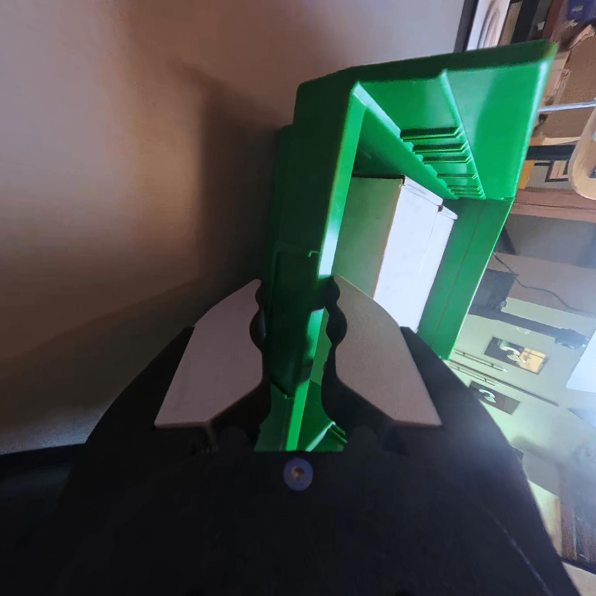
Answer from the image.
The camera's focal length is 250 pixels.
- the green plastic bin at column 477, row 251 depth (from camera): 28.8 cm.
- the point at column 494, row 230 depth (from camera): 27.6 cm.
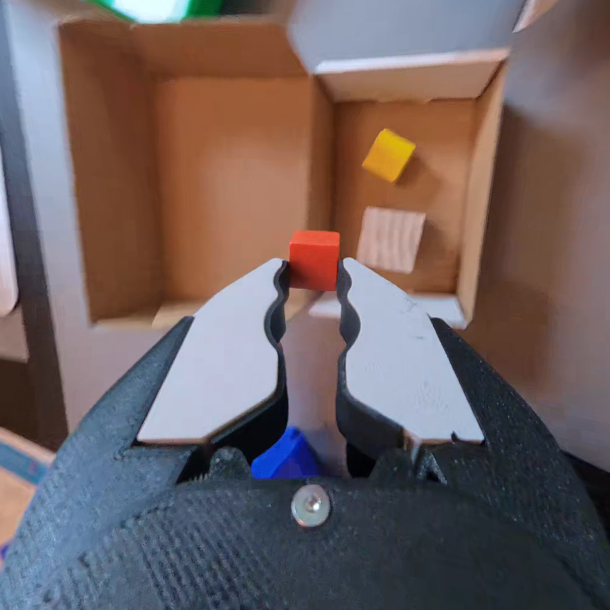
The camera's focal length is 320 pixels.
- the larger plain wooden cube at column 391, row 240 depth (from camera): 21.4 cm.
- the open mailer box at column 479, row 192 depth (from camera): 19.7 cm.
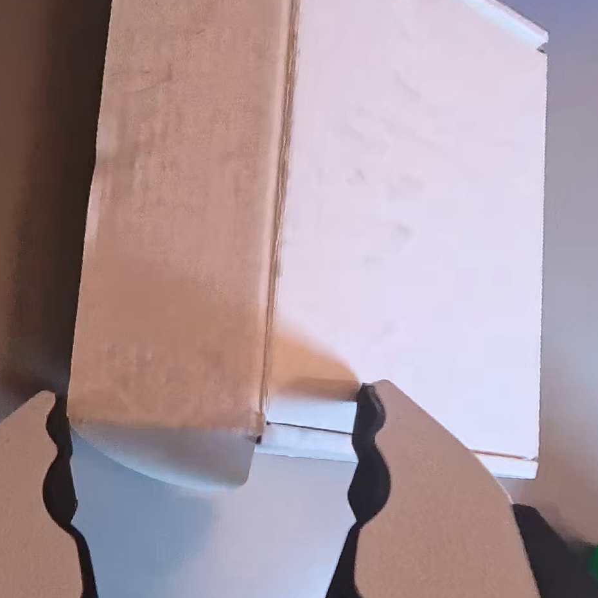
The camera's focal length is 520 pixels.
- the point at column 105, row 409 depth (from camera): 12.1 cm.
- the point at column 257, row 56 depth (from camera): 15.7 cm.
